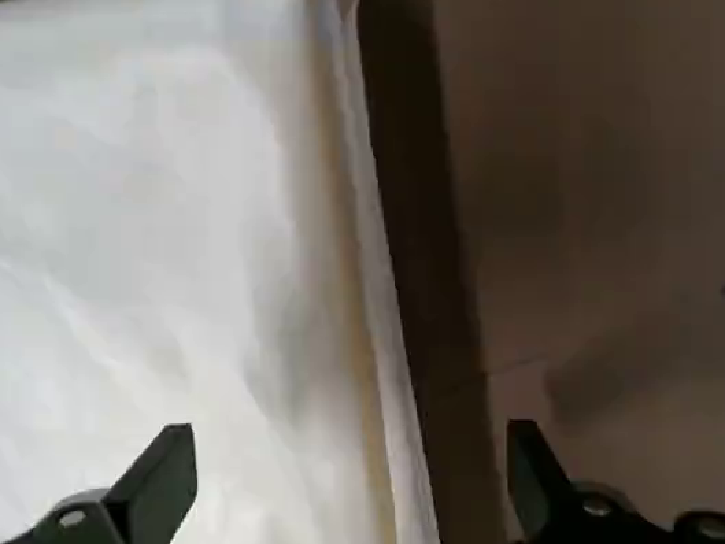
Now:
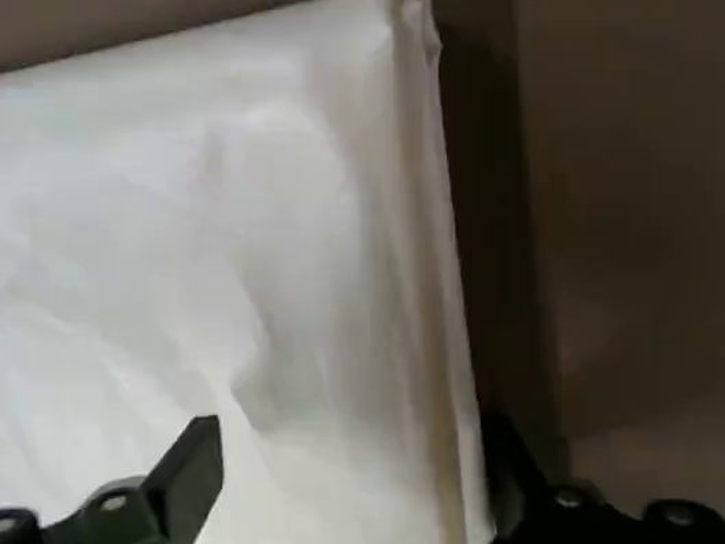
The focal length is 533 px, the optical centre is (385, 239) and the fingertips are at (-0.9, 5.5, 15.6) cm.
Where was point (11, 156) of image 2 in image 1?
out of view
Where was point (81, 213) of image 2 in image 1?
[30, 157]
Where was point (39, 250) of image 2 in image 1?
out of view
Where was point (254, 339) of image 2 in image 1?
[206, 293]
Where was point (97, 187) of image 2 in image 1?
[44, 131]
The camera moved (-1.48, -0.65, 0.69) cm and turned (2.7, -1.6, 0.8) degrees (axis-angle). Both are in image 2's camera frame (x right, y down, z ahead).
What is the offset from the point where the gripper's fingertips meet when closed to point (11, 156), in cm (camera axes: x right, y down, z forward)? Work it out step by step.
In image 1: out of view, so can't triangulate
Estimated depth ~ 14.5 cm
Right of the camera = (x - centre x) * depth / focal length = (11 - 385) * 14.5 / 533 = -10.2 cm
Down from the camera = (y - centre y) * depth / focal length = (156 - 239) * 14.5 / 533 = -2.3 cm
Offset = (right, down, depth) - fingertips = (-10.2, -2.3, 14.5) - (-0.9, 5.5, 15.6) = (-9.3, -7.8, -1.1) cm
Would the fingertips close on that exact spot? no
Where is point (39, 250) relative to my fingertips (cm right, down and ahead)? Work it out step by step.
In image 1: out of view, so can't triangulate
Estimated depth ~ 15.8 cm
Right of the camera = (x - centre x) * depth / focal length = (39 - 385) * 15.8 / 533 = -10.3 cm
Down from the camera = (y - centre y) * depth / focal length = (250 - 239) * 15.8 / 533 = 0.3 cm
Offset = (right, down, depth) - fingertips = (-10.3, 0.3, 15.8) - (-0.9, 5.5, 15.6) = (-9.4, -5.2, 0.2) cm
Would the fingertips close on that exact spot? no
